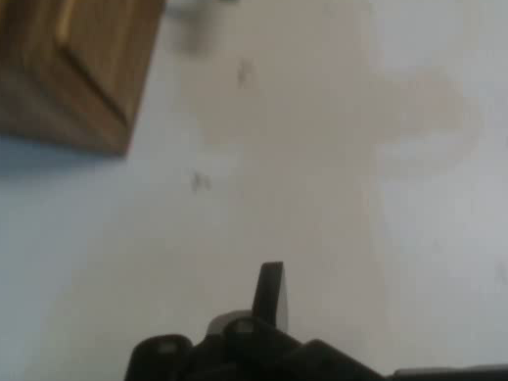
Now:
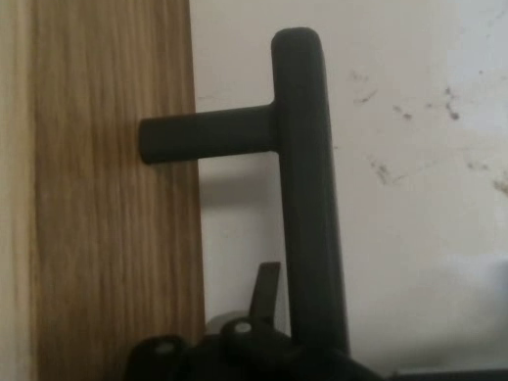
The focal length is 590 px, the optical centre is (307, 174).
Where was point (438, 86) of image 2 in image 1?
out of view
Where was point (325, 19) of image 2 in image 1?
out of view
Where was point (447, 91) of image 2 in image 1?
out of view
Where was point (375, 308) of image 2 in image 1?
out of view
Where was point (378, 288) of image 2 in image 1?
out of view
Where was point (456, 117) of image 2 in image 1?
out of view
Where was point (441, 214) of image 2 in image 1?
out of view
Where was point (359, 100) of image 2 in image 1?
out of view
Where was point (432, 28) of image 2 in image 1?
out of view
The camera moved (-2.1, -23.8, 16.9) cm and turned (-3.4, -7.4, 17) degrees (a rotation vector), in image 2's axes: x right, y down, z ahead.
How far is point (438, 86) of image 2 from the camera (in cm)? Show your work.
Match in image 1: out of view, so can't triangulate
Estimated depth ≈ 23.1 cm
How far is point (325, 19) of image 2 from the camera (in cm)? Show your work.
Match in image 1: out of view, so can't triangulate
Estimated depth ≈ 24.3 cm
